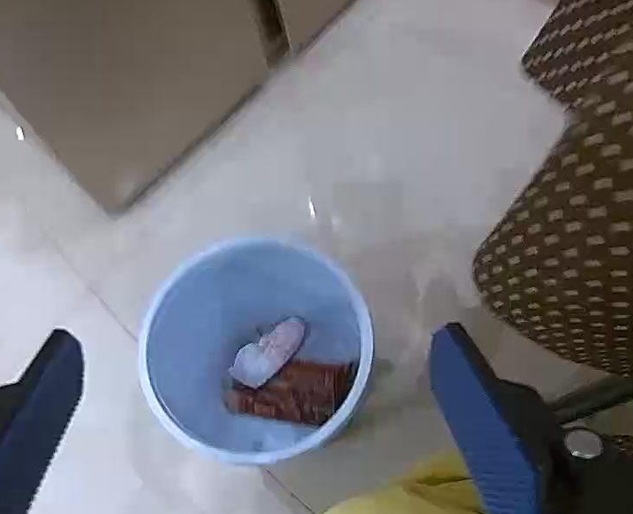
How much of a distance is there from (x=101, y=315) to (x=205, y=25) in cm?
50.6

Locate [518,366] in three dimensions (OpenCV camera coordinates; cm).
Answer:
(29.7, 16.5, 74.0)

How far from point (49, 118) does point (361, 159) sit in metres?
0.511

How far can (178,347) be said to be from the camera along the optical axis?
2.048ft

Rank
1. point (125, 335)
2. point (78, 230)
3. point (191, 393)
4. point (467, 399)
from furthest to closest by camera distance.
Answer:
point (78, 230) → point (125, 335) → point (191, 393) → point (467, 399)

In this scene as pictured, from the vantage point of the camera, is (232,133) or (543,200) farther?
(232,133)

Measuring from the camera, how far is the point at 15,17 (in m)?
0.514

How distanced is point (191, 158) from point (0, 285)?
0.441 m

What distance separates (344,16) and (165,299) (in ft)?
2.501

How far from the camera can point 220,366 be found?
722 mm

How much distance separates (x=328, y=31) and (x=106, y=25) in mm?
528

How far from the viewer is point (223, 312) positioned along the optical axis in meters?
0.692

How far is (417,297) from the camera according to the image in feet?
2.631

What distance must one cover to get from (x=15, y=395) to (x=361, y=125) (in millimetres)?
898

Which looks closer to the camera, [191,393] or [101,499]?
[191,393]

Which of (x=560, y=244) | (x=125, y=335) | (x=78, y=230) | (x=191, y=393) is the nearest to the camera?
(x=560, y=244)

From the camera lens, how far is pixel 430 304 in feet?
2.606

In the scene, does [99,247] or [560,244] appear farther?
[99,247]

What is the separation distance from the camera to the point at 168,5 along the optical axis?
2.283 ft

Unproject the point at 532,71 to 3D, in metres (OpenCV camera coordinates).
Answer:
(0.153, -0.123, 0.337)

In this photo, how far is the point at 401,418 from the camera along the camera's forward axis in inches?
28.86

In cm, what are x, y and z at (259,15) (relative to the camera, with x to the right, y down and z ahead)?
(-9.4, -42.5, 87.6)

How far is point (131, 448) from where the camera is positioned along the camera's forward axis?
0.750m
